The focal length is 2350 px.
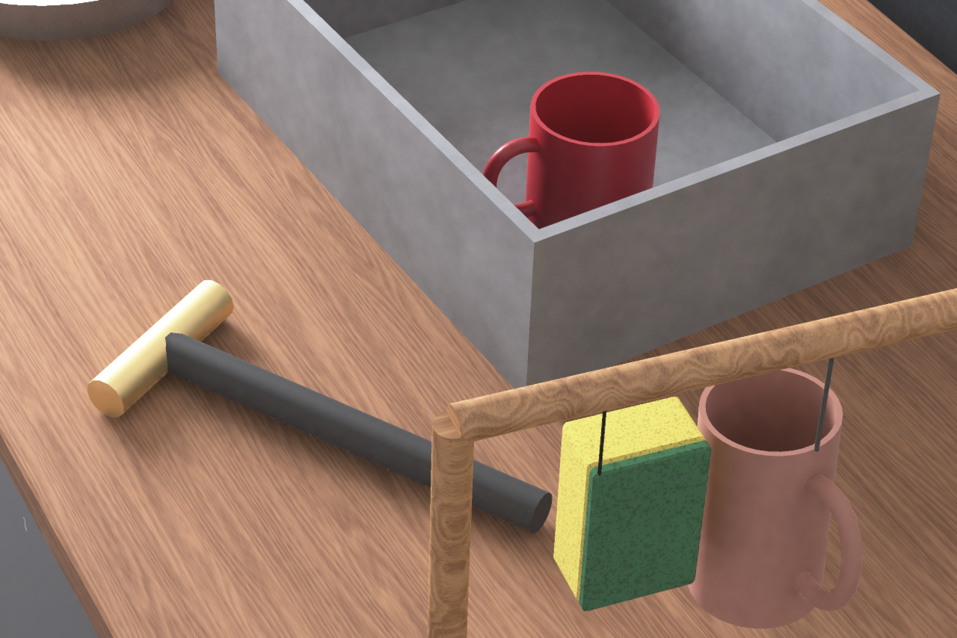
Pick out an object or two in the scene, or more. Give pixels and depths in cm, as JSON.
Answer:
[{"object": "sponge", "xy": [631, 503], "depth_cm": 106.2}, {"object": "mug", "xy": [772, 503], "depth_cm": 110.0}]

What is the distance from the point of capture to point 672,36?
168.2cm

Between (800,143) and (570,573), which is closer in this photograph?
(570,573)

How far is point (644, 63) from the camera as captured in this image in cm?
168.1

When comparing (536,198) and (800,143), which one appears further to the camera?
(536,198)

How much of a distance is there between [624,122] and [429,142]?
176mm

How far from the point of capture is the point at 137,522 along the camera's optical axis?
1318 mm

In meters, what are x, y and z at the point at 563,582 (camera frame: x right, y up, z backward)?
(0.047, -0.145, -1.292)

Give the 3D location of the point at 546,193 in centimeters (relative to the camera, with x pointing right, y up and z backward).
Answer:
(4.3, 7.9, -149.0)

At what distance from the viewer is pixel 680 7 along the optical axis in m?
1.660

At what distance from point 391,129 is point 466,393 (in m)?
0.171

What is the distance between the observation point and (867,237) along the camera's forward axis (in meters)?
1.500

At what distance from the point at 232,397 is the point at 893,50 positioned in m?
0.602

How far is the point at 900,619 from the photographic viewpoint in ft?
4.193

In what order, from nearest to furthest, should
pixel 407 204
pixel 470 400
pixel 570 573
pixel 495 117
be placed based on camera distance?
1. pixel 470 400
2. pixel 570 573
3. pixel 407 204
4. pixel 495 117

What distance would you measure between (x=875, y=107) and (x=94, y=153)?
522mm

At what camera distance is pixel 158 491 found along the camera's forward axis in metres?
1.337

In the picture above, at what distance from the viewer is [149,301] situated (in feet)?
4.812
